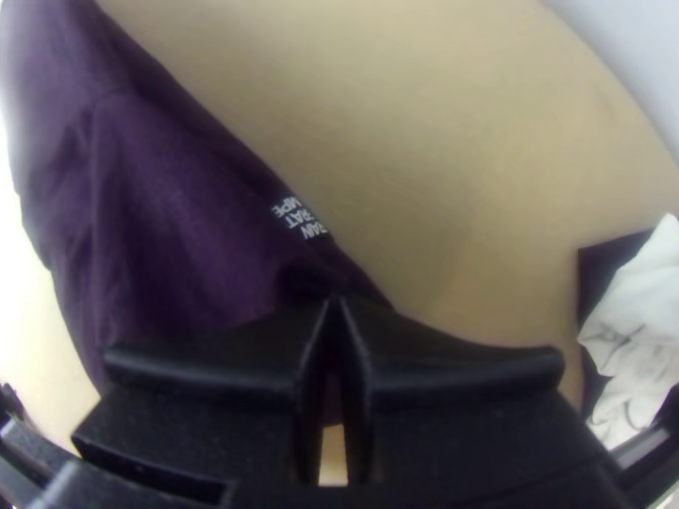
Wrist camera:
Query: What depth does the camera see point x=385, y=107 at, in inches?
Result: 7.4 inches.
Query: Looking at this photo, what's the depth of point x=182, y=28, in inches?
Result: 7.3 inches.
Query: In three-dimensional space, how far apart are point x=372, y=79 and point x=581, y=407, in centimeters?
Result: 30.9 centimeters.
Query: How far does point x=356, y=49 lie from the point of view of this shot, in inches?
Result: 7.2 inches.
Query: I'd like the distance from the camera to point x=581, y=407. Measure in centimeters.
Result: 19.5 centimeters.
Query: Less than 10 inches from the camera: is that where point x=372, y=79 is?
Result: Yes.
